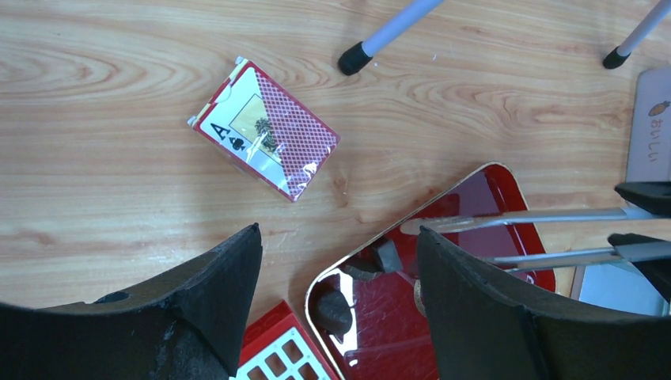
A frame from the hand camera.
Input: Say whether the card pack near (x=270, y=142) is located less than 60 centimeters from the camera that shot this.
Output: yep
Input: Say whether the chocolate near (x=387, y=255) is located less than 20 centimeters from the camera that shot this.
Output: nope
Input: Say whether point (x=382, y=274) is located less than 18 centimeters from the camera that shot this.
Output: nope
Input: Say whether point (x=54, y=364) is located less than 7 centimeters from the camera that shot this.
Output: yep
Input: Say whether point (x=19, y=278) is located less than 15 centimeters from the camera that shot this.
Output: nope
